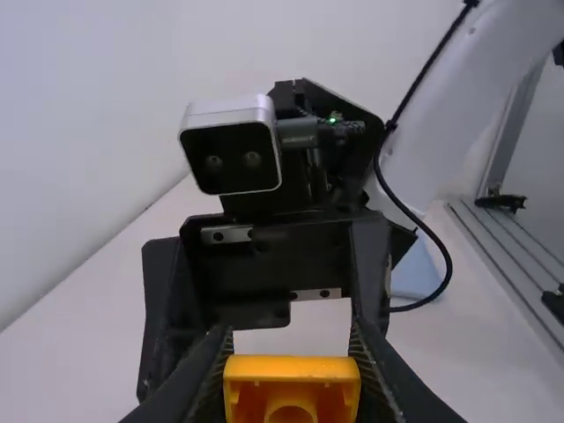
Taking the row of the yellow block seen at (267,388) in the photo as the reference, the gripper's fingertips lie above it.
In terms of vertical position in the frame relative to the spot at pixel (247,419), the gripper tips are further up.
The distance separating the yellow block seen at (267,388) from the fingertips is 0.6 in.
